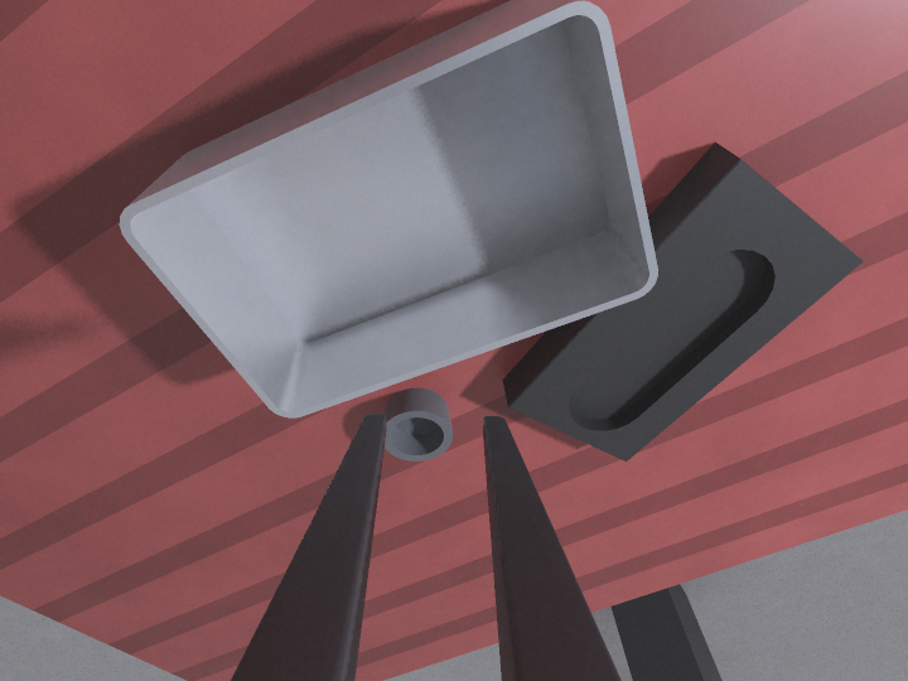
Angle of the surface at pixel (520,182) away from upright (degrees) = 90°
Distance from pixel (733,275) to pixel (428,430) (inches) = 6 in
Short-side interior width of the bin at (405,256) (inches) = 3 in
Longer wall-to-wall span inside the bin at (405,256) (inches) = 5 in
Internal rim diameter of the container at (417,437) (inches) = 1 in
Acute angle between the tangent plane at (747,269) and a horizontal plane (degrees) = 0°
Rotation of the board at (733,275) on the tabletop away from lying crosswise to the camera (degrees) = 57°
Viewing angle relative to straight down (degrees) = 36°
